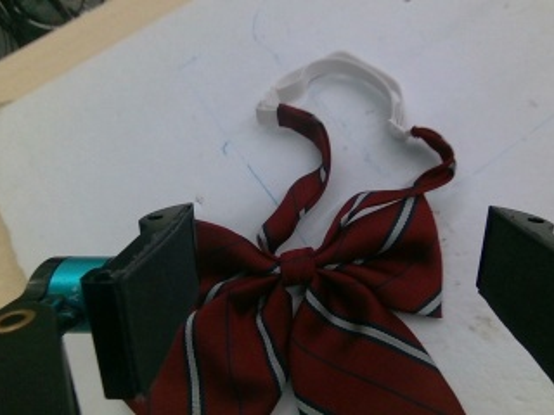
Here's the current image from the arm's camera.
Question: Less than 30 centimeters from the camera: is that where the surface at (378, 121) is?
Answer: Yes.

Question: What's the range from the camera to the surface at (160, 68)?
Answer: 0.239 meters.

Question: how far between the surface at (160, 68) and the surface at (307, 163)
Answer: 0.116 meters.

